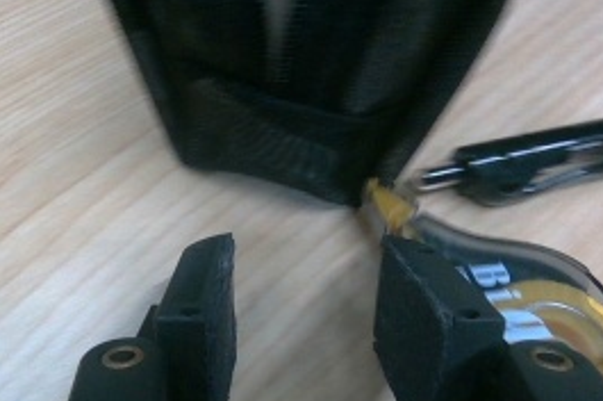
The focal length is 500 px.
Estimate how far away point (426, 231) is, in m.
0.101
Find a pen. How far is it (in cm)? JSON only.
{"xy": [565, 153], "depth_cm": 11.9}
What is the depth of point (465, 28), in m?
0.076
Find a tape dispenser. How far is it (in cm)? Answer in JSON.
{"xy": [576, 331], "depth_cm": 8.4}
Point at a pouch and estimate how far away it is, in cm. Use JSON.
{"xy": [301, 89], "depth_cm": 9.4}
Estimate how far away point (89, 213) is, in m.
0.124
